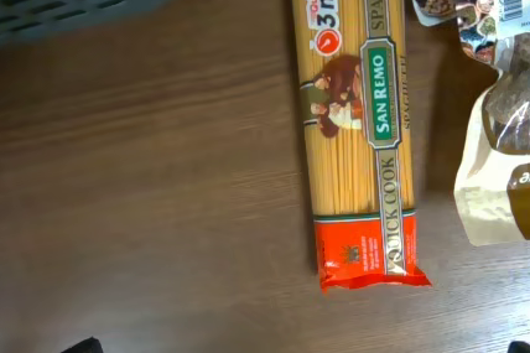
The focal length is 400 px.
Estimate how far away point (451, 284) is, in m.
0.347
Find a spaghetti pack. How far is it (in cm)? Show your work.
Position in the image: (362, 139)
Opposite edges: (305, 144), (410, 133)
Size in pixels = sqrt((410 - 305)^2 + (144 - 133)^2) = 106 px
Real size: about 8.1 cm
Distance from the camera = focal length * real size / size in pixels = 400 * 8.1 / 106 = 30.6 cm
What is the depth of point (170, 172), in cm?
36.0
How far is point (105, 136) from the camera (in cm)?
36.2
